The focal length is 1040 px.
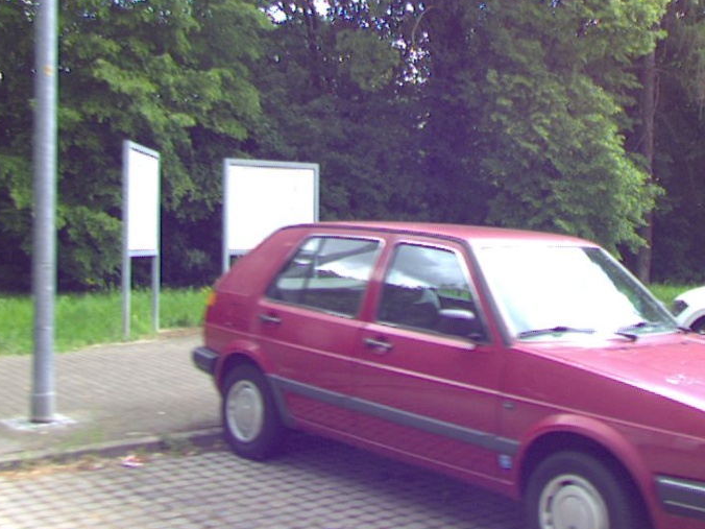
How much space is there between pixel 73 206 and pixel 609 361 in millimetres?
15609

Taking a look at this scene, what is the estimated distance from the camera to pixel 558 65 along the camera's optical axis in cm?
2433

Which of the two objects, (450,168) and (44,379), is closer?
(44,379)

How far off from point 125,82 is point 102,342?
834cm

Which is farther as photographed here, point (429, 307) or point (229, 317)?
point (229, 317)

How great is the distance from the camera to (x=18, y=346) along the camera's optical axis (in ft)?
31.3

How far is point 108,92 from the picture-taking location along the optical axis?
18.2m

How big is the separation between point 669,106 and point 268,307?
25.3 m

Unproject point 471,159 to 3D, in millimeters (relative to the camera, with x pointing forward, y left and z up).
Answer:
(26895, -3134, 2642)

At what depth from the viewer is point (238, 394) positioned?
6326 mm

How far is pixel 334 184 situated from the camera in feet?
75.2

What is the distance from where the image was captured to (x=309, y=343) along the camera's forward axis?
226 inches

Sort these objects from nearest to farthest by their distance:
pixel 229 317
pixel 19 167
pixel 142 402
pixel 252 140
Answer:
pixel 229 317 < pixel 142 402 < pixel 19 167 < pixel 252 140

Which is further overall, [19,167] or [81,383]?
[19,167]

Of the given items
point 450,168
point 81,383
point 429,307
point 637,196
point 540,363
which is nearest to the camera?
point 540,363

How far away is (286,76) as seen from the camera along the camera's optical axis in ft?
73.8

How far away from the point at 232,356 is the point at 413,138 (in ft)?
61.2

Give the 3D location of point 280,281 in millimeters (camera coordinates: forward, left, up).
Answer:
(6632, 456, -101)

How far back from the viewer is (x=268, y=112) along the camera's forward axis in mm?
22212

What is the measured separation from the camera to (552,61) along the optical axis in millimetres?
24362

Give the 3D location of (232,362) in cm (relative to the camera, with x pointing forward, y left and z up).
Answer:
(655, 75, -59)

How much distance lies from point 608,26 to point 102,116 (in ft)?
32.9

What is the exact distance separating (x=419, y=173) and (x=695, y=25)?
722 cm
